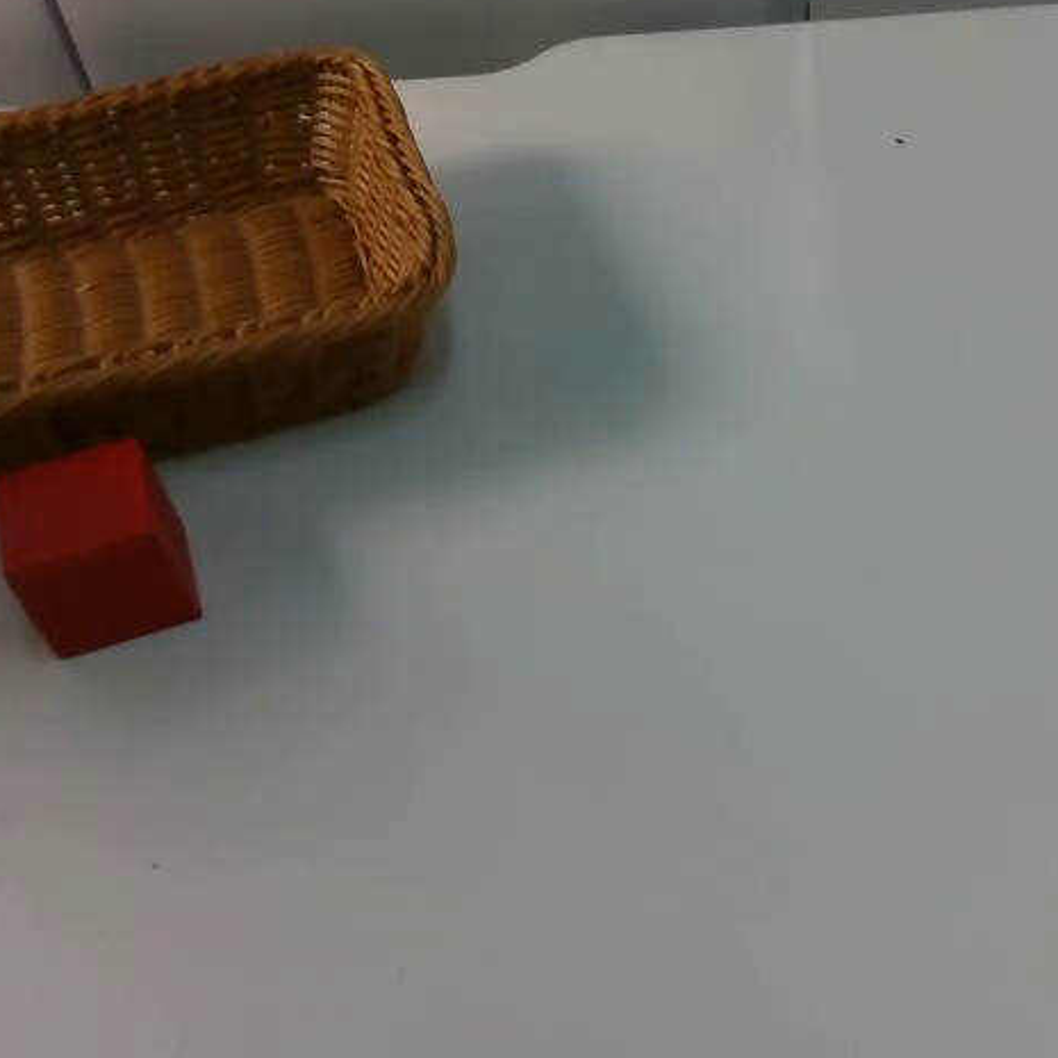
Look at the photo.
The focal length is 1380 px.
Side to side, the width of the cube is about 2.4 inches.
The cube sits 18.0 inches from the camera.
